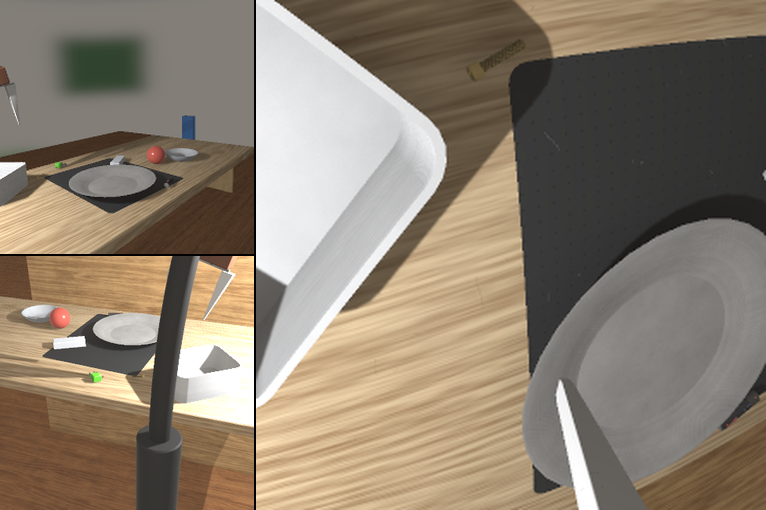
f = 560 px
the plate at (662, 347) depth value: 0.424 m
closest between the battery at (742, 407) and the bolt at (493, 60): The bolt
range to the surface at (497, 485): 0.429 m
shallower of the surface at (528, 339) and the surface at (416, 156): The surface at (416, 156)
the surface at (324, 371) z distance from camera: 0.319 m
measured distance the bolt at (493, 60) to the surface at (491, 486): 0.326 m
